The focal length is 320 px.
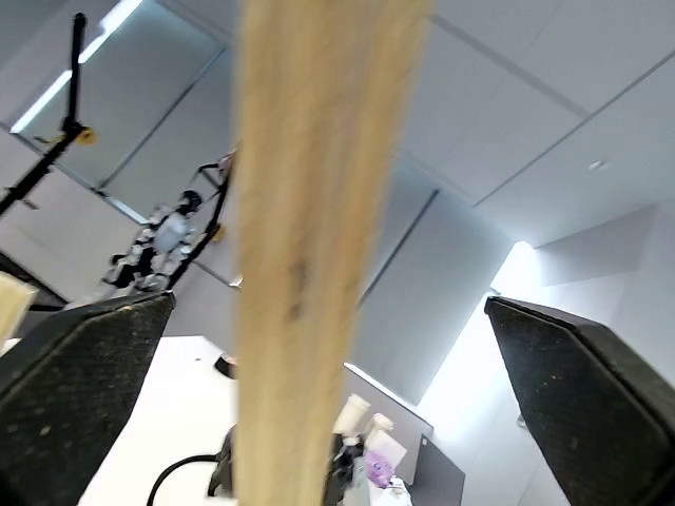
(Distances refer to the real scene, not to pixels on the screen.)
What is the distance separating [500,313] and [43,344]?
10.5 centimetres

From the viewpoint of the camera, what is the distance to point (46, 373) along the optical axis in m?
0.054

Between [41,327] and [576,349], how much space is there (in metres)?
0.106

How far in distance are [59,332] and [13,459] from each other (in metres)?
0.023

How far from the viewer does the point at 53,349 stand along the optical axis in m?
0.057

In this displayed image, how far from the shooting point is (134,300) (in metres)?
0.082

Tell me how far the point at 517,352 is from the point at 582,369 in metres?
0.021

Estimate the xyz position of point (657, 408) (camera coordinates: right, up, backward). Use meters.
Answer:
(0.051, -0.021, -0.051)

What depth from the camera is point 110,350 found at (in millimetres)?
71

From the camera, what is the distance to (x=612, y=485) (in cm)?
5.3

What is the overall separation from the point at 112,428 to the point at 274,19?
102mm

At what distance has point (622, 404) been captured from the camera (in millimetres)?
53

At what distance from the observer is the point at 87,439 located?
6.4 centimetres

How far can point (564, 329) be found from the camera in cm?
6.6

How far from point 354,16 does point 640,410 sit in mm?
95

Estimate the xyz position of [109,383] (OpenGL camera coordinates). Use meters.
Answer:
(-0.050, -0.024, -0.071)

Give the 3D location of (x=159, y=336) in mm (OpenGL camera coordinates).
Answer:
(-50, -17, -91)

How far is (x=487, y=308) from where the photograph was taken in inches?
3.76
